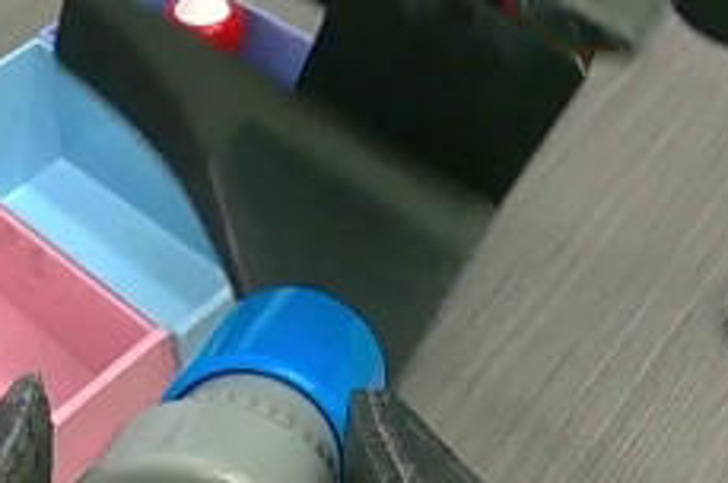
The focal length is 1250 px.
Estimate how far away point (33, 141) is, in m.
0.56
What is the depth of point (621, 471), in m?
0.46
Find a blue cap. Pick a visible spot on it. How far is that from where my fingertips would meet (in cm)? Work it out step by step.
Where the fingertips would meet: at (212, 414), depth ≈ 14.9 cm
Blue cap: at (290, 335), depth ≈ 16.4 cm
Forward = object depth − fingertip depth = 16.4 − 14.9 = 1.5 cm
Right of the fingertips ≈ 1.0 cm
Down from the fingertips ≈ -0.9 cm
Distance = √(forward² + right² + down²) = √(1.5² + 1.0² + (-0.9)²) = 2.0 cm
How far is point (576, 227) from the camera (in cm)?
53.8
